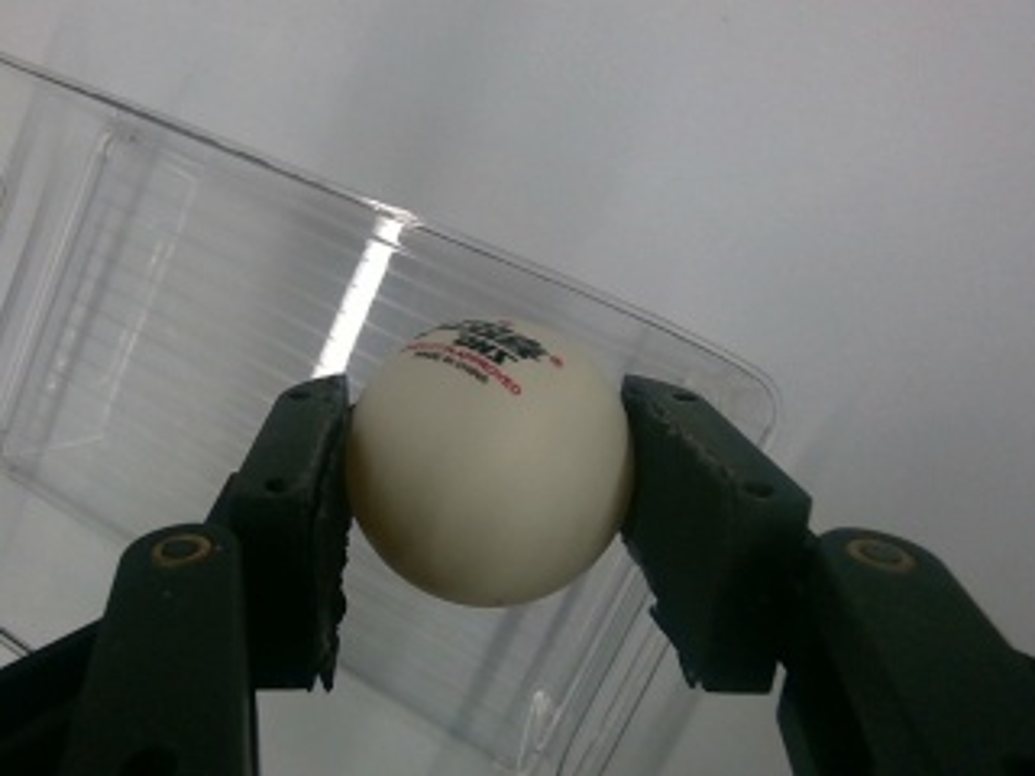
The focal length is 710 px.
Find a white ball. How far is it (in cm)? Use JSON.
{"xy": [486, 444], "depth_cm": 7.1}
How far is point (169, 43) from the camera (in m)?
0.27
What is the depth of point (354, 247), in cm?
25.7
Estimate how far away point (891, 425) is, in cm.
21.6
